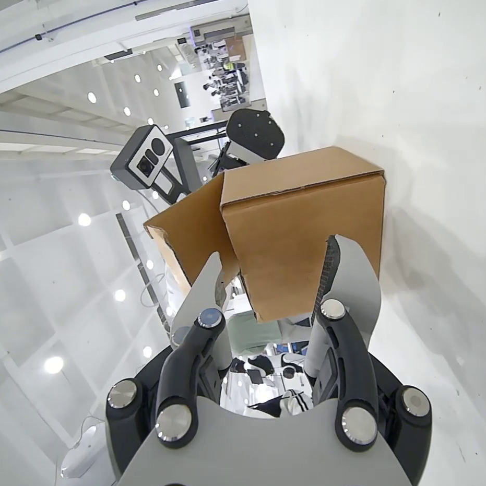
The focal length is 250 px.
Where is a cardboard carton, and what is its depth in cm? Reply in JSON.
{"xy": [269, 217], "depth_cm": 12.4}
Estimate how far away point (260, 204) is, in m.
0.119
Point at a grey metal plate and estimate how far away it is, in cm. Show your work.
Pixel: (232, 466)
Endpoints: (129, 465), (399, 465)
Span in the image = 399 - 129 = 270 px
Actual span ≈ 5.8 cm
Depth = focal length × actual span / span in the image = 250 × 5.8 / 270 = 5.4 cm
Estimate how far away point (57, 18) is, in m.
2.565
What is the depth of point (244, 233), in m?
0.127
